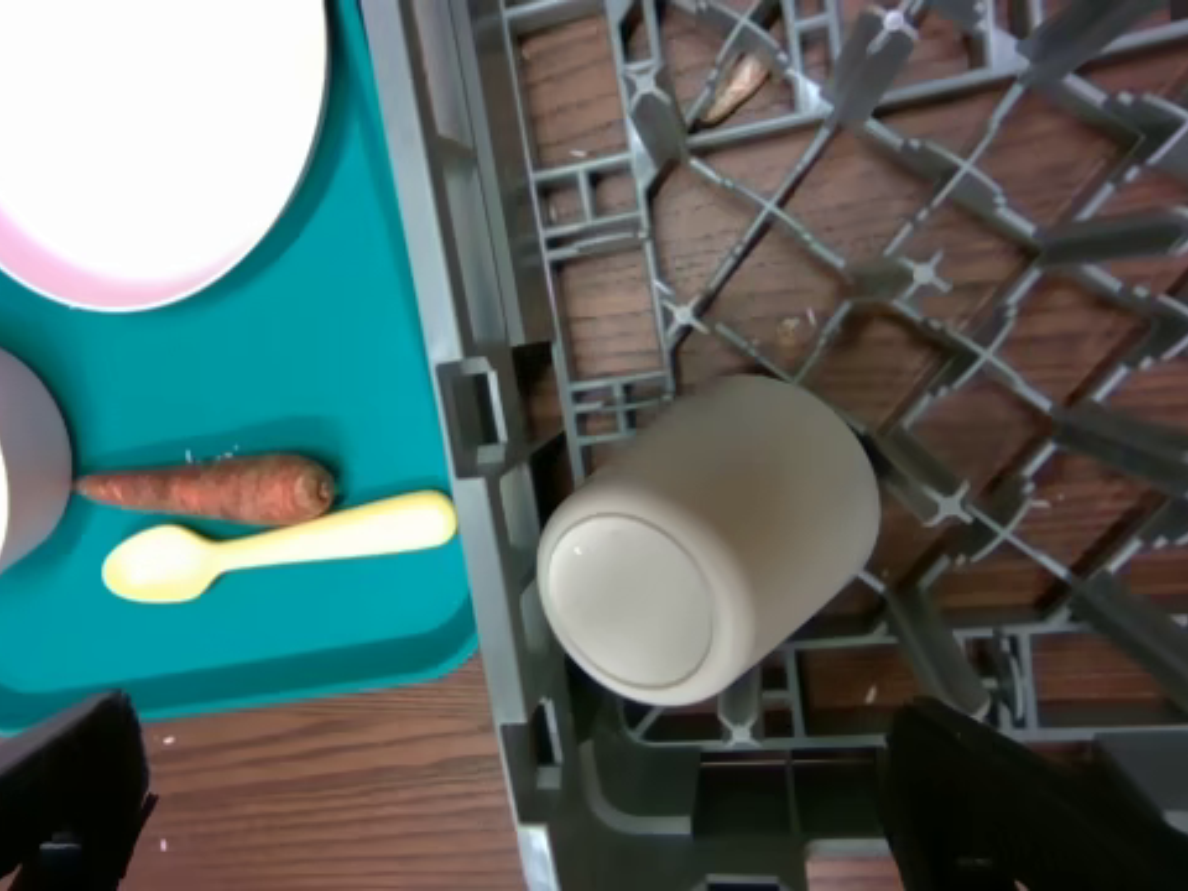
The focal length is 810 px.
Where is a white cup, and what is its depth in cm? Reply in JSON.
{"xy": [706, 540], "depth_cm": 17.2}
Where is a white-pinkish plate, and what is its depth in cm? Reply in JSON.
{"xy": [112, 115], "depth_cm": 31.4}
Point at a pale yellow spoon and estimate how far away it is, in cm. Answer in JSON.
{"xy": [167, 560], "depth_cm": 33.3}
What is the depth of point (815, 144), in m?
0.246
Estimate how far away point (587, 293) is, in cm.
28.3
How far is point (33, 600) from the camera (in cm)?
37.5
